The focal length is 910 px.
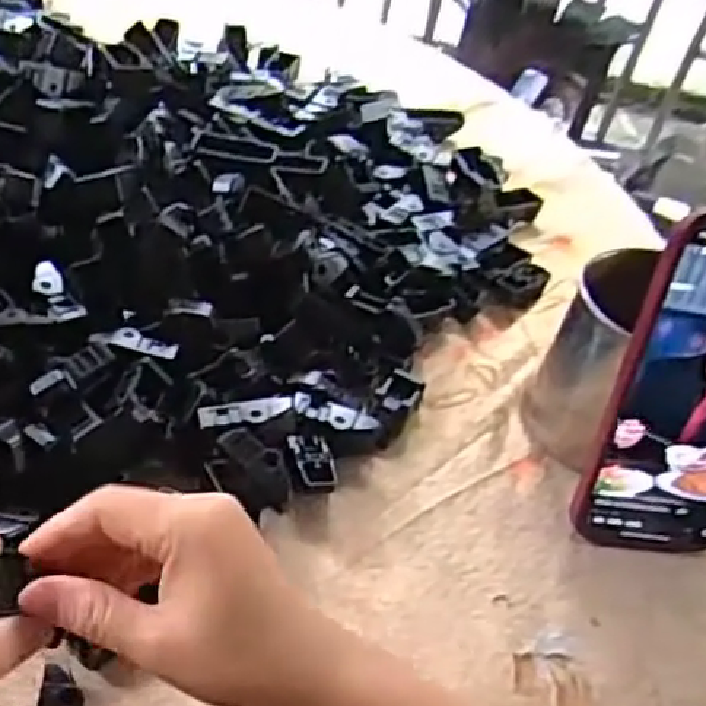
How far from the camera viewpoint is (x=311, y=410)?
0.497 m

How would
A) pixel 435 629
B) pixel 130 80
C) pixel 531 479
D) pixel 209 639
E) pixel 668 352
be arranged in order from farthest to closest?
pixel 130 80 > pixel 531 479 > pixel 668 352 > pixel 435 629 > pixel 209 639

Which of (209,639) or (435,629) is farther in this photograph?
(435,629)

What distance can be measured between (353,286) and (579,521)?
188 millimetres

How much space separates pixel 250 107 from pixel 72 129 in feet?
0.512

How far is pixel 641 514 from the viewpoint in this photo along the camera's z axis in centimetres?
49.1

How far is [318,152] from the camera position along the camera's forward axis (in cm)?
64.3

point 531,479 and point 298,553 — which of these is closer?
point 298,553

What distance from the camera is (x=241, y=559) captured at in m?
0.291

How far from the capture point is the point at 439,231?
2.209ft

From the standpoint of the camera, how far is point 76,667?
1.182 feet

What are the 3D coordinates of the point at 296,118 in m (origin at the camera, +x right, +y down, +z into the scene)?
(-0.045, -0.161, 0.699)

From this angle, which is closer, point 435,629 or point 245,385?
point 435,629

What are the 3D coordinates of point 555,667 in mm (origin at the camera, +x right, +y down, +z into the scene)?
(92, 145, 422)

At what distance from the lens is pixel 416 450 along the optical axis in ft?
1.706

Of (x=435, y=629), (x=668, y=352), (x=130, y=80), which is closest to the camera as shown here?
(x=435, y=629)

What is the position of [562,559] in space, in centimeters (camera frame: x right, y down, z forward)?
(10.3, 10.6, 47.5)

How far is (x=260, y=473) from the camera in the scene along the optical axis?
1.399 feet

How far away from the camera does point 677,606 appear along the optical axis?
470 millimetres

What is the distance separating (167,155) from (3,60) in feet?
0.379

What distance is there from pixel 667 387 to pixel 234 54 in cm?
48.5

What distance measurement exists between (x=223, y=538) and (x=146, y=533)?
0.028m

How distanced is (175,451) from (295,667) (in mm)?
197
